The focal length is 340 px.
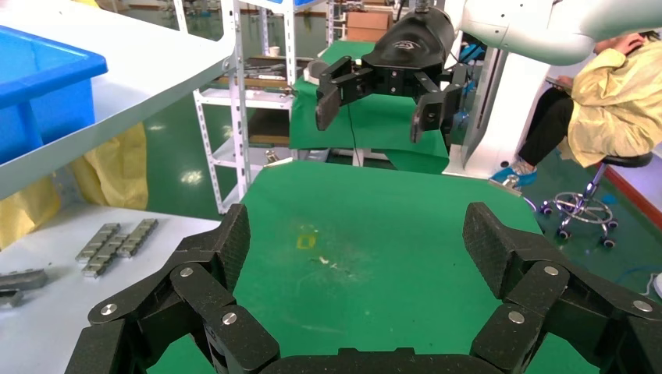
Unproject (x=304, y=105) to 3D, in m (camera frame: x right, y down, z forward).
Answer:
(-0.093, -0.294, 1.166)

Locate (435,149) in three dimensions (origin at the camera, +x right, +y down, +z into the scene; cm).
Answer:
(34.6, -14.1, 113.6)

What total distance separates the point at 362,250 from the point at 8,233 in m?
0.665

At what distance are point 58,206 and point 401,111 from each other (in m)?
0.952

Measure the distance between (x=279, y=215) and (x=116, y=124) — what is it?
31.3 cm

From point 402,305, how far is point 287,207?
0.852ft

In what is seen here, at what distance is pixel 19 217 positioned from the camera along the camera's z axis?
0.621 meters

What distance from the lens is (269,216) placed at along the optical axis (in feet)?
1.905

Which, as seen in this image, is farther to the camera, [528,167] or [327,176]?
[528,167]

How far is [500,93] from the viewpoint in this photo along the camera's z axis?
1.311 meters

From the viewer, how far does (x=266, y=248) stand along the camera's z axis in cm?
52.3

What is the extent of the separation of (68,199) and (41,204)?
0.180 ft

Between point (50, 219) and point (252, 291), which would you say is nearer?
point (252, 291)

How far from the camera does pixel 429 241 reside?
1.811 ft

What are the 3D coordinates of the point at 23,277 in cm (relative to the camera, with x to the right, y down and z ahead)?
(-47.6, 13.4, 52.1)

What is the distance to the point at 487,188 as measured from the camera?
0.682 meters

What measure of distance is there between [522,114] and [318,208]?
1113mm

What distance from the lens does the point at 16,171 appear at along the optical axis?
0.755ft

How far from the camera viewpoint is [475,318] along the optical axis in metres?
0.441

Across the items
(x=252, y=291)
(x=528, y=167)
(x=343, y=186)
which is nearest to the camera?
(x=252, y=291)

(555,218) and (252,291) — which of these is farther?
(555,218)

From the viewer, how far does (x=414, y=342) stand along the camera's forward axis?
1.351 ft

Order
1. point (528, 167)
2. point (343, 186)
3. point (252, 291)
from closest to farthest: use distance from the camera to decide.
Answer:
point (252, 291) → point (343, 186) → point (528, 167)
